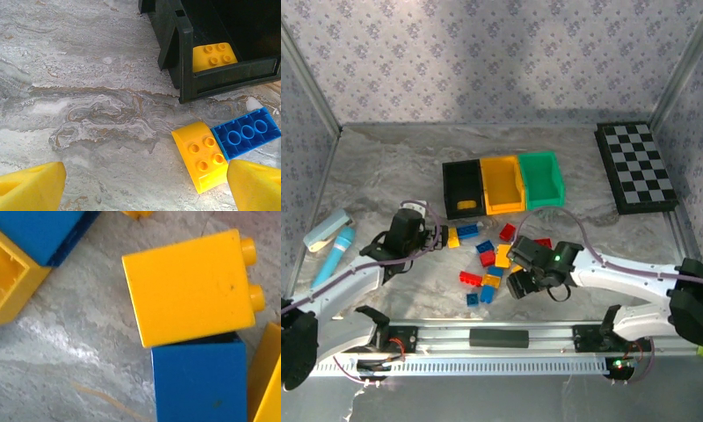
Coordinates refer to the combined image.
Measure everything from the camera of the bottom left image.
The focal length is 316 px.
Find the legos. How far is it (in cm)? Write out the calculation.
Location: (192, 287)
Edge pixels: (133, 304), (247, 276)
Span in the image = sqrt((247 - 133)^2 + (304 - 276)^2) = 117 px
Real span: about 3.8 cm
Depth = focal length * real span / span in the image = 316 * 3.8 / 117 = 10.3 cm
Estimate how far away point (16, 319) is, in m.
0.145
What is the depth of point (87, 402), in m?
0.149
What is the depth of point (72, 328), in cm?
14.3
